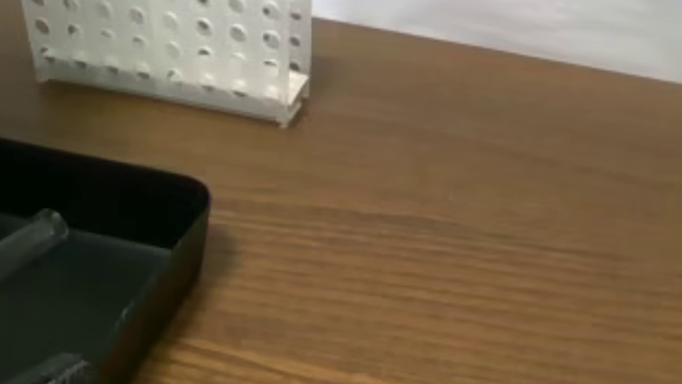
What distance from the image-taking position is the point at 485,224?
0.416 metres

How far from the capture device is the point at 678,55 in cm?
57.7

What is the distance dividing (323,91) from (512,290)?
236 millimetres

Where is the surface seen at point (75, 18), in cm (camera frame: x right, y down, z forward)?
(-17.3, -11.5, 50.3)

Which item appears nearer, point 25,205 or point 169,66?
point 25,205

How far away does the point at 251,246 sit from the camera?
39.1 centimetres

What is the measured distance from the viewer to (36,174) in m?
0.383

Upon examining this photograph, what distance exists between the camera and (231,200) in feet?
1.396

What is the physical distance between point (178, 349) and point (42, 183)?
0.392 feet

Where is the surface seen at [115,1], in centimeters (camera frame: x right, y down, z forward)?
(-14.3, -12.4, 48.7)

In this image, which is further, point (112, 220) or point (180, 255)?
point (112, 220)

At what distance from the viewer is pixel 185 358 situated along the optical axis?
12.92 inches

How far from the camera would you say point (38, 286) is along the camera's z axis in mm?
362

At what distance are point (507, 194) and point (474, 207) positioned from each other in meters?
0.028

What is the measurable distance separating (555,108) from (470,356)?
0.274 m

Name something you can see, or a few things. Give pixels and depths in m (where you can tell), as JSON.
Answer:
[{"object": "rack", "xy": [167, 27], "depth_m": 0.487}, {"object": "tray", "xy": [167, 227]}]

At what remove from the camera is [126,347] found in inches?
11.75

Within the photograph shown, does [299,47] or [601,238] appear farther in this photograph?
[299,47]
